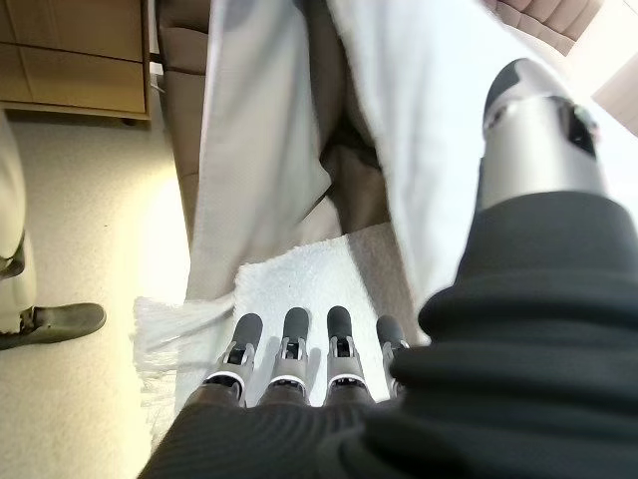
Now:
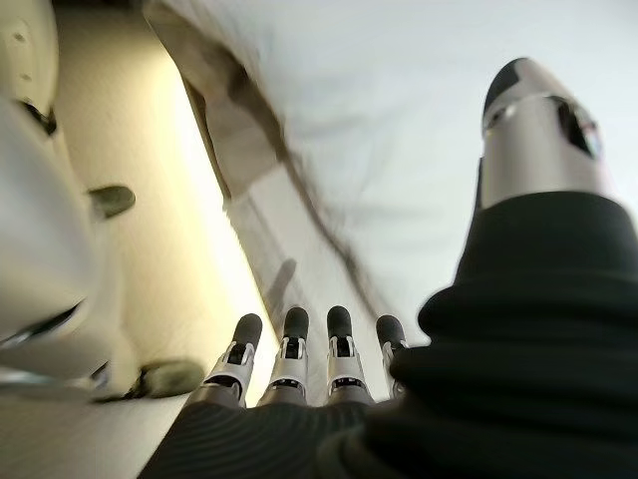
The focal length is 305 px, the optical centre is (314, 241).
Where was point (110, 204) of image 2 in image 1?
[63, 324]
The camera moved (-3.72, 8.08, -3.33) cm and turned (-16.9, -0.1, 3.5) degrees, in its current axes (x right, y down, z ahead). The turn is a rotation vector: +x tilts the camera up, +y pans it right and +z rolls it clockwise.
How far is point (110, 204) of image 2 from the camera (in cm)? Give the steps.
Same point in image 1: (63, 324)
Lens distortion: small
With the camera's turn undone = (63, 324) rotated by (16.9, 0.1, -3.5) degrees = (77, 246)
Shift in y = 246 - 204 = 42 px
Pixels from centre = 246 - 241 = 5 px
Depth = (focal length * move down - pixels from centre * move ahead) / shift = (305 * 8.08 - 5 * (-3.33)) / 42 = (2464.4 - (-16.65)) / 42 = 2481.05 / 42 = 59.1 cm
